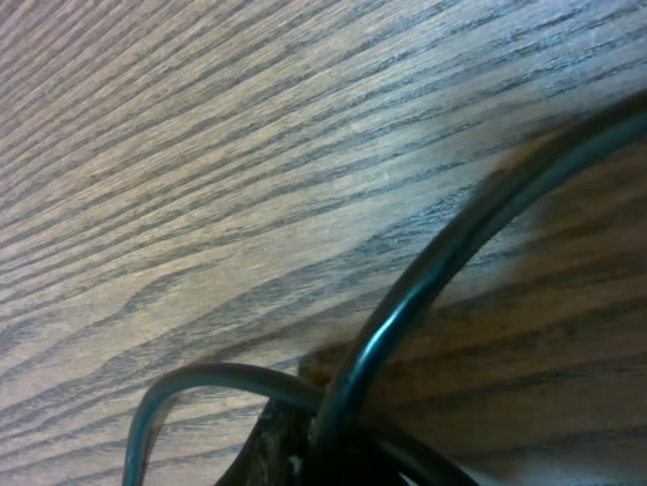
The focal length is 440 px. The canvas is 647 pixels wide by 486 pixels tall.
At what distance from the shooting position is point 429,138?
0.081 metres

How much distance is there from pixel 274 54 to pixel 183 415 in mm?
96

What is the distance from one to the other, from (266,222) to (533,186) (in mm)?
55

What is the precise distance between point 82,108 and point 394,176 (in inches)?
3.47

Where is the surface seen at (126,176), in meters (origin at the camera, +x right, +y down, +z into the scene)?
(-0.052, -0.018, 0.115)

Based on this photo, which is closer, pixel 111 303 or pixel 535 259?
pixel 535 259

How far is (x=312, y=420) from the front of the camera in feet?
0.253

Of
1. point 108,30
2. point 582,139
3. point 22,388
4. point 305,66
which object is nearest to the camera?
point 582,139

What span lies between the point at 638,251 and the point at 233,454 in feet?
0.336

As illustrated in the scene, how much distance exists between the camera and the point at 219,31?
0.315 feet

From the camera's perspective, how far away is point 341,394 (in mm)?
78

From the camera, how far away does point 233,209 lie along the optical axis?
0.335 ft

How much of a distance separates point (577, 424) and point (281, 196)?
0.236ft

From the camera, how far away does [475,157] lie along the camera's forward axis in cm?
7.8

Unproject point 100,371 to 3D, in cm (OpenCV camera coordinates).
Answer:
(-6.8, 3.9, 13.2)

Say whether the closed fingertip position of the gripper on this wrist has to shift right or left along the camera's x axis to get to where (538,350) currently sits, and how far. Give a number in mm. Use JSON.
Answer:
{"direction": "right", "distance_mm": 39}

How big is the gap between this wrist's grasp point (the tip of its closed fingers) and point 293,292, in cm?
2.5

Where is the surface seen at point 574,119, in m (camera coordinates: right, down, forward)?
(0.041, -0.020, 0.071)

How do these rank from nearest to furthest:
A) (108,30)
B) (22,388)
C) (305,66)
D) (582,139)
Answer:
(582,139), (305,66), (108,30), (22,388)

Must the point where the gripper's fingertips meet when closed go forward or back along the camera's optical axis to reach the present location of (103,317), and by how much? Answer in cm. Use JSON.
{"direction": "forward", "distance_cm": 3.3}

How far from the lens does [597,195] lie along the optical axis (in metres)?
0.071

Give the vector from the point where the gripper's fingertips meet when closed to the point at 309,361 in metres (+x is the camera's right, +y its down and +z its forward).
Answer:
(-0.003, -0.007, 0.005)

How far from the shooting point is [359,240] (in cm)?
9.0

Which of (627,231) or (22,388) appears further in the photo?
(22,388)

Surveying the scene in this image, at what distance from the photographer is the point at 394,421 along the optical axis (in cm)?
9.2

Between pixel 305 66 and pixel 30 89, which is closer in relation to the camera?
pixel 305 66
